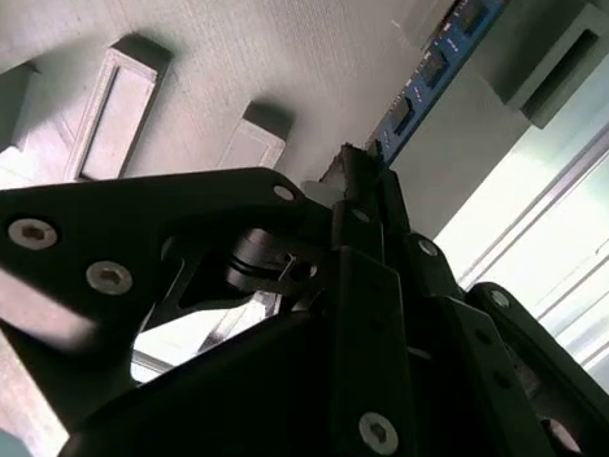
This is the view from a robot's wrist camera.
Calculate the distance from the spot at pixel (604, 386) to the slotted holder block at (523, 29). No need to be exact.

approx. 0.20 m

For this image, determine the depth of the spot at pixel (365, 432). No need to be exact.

approx. 0.07 m

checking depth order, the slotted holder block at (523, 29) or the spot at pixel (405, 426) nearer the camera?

the spot at pixel (405, 426)

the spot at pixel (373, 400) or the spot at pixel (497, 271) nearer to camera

the spot at pixel (373, 400)

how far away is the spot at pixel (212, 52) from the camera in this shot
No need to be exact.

approx. 0.17 m

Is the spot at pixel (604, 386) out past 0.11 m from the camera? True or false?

true

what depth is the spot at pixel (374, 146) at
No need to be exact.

approx. 0.16 m

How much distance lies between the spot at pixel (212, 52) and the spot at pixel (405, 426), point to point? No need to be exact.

approx. 0.14 m

